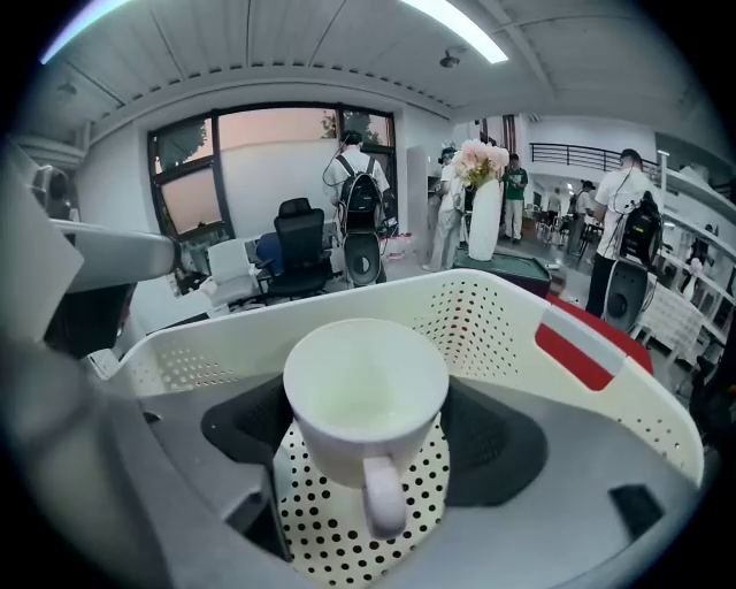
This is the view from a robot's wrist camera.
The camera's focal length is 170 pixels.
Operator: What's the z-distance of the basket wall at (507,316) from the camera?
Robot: 5.3 inches.
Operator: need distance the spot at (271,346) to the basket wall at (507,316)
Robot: 8.5 inches.
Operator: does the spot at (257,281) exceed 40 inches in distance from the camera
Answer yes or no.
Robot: Yes.
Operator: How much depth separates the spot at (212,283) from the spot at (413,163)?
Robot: 24.7 inches.
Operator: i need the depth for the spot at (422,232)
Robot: 99.0 inches.
